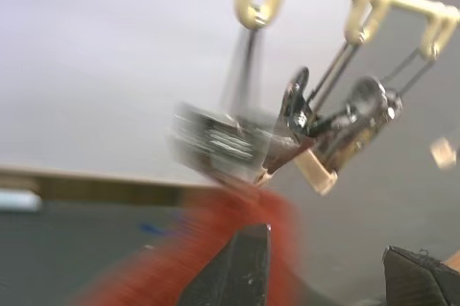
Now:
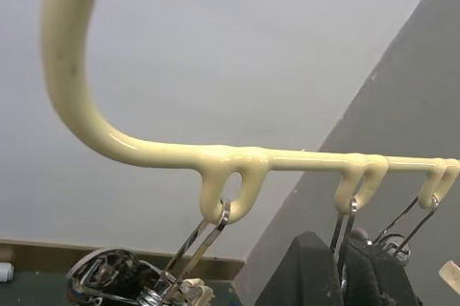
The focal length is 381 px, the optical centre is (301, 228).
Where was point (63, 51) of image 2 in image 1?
out of view
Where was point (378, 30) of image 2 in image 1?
out of view
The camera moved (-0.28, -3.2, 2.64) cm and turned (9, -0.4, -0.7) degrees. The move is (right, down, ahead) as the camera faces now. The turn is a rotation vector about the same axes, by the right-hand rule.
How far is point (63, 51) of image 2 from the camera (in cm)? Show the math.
In image 1: out of view, so can't triangulate
Depth ≈ 6.2 cm
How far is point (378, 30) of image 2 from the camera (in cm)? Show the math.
In image 1: out of view, so can't triangulate
Depth ≈ 90.4 cm
